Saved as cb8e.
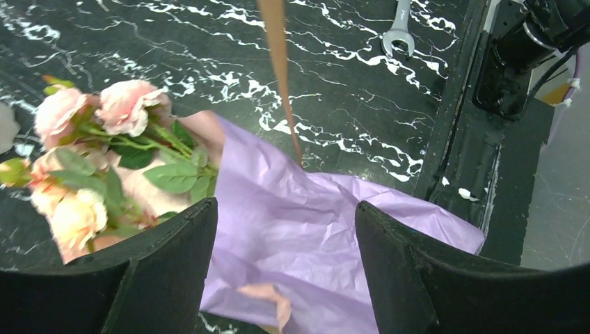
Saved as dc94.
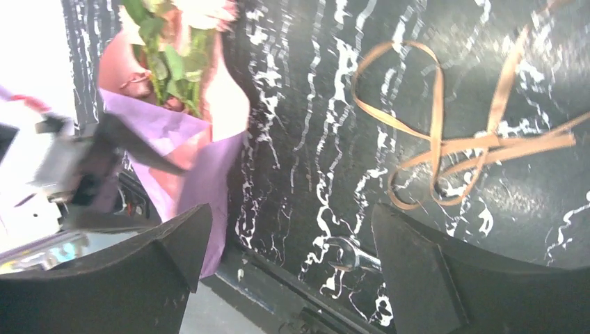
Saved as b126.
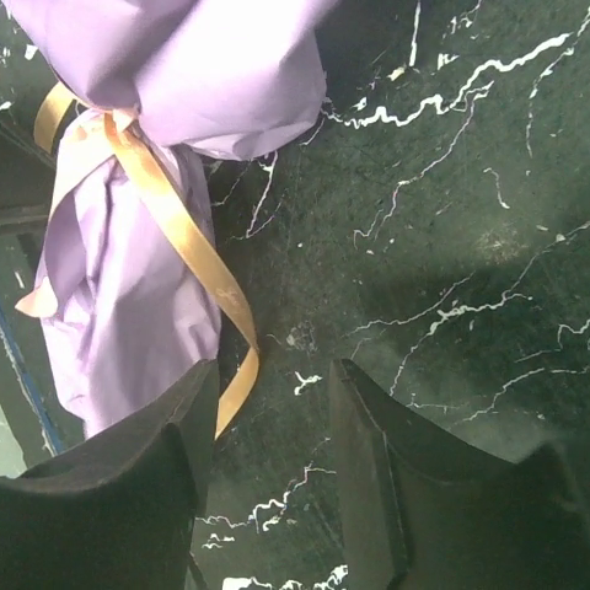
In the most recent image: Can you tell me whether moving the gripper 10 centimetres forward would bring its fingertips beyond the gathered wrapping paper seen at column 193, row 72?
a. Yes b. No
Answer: a.
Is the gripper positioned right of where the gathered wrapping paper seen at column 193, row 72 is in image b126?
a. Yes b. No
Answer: a.
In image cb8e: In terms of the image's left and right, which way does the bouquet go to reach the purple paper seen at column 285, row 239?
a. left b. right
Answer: b.
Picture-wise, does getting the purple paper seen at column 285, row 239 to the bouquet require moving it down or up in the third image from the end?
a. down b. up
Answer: b.
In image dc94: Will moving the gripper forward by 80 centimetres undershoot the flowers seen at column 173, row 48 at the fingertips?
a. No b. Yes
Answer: a.
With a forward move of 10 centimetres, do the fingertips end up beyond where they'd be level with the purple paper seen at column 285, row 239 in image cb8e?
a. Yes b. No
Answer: a.
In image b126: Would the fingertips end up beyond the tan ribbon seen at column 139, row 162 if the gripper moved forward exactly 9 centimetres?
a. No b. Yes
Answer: b.
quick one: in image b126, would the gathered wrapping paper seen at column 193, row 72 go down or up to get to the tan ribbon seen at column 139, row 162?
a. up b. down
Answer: b.
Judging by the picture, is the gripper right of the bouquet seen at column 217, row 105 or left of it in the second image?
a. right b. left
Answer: a.
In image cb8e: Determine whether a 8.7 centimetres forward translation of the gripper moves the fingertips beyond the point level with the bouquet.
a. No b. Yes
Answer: a.
